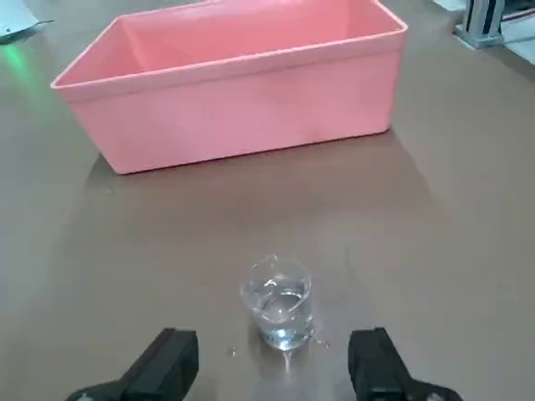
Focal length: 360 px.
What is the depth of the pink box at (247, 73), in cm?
32.0
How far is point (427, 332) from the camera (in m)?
0.22
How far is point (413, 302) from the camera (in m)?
0.23
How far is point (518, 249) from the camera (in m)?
0.26
